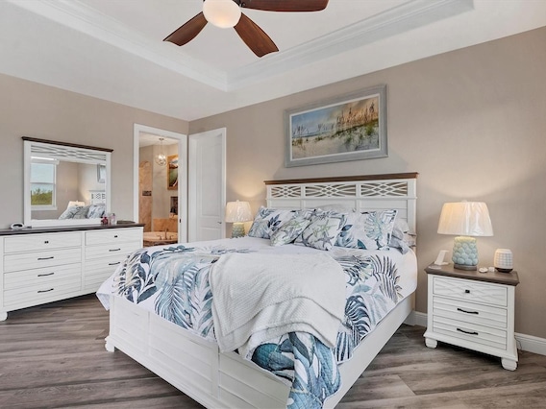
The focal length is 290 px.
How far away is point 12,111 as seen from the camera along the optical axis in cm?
339

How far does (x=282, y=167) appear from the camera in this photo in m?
3.96

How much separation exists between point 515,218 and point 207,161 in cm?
421

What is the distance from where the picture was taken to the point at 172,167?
698 centimetres

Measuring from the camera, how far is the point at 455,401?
1.69 meters

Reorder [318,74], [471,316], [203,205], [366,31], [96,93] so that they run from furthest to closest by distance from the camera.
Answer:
[203,205] > [96,93] > [318,74] > [366,31] > [471,316]

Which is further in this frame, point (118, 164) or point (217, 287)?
point (118, 164)

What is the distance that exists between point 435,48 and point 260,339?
2930 millimetres

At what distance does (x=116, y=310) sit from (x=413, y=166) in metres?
2.96

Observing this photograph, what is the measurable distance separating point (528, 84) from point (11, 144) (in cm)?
517

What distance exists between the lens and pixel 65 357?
2.26 meters

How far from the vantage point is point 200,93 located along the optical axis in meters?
3.94

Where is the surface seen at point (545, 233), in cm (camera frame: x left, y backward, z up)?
(-216, -221, -23)

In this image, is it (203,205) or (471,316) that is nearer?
(471,316)

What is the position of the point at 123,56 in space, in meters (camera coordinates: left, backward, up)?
(1.49, -2.96, 1.49)

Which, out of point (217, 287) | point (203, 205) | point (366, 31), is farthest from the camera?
point (203, 205)

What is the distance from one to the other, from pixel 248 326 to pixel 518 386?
6.13 feet

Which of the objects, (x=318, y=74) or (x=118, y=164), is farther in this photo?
(x=118, y=164)

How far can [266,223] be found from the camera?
3.30 m

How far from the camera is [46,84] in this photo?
361 cm

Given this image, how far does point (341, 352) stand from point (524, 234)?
6.66 ft

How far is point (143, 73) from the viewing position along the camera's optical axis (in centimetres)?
334

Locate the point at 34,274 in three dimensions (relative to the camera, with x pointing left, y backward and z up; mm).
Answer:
(2565, -3215, -750)
